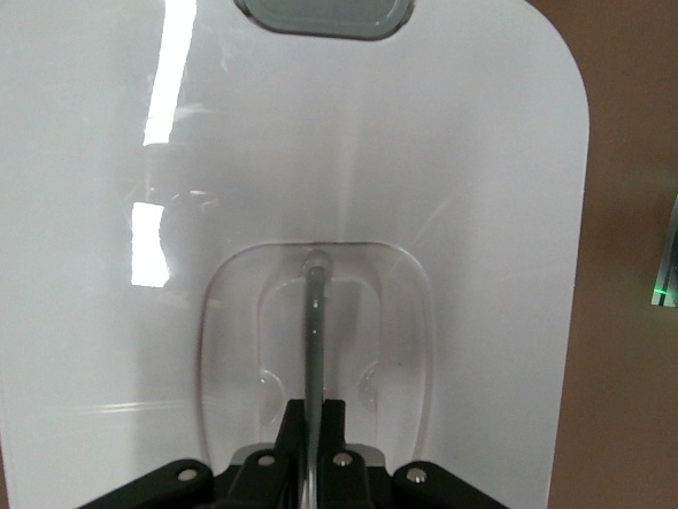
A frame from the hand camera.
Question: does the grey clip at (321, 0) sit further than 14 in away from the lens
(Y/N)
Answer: N

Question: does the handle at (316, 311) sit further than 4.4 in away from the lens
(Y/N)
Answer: Y

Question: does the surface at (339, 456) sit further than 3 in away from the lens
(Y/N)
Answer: Y

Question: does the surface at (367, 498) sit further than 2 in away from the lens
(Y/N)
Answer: Y

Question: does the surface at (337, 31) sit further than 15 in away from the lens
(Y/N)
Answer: N

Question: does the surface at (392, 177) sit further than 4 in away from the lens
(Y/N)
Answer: Y

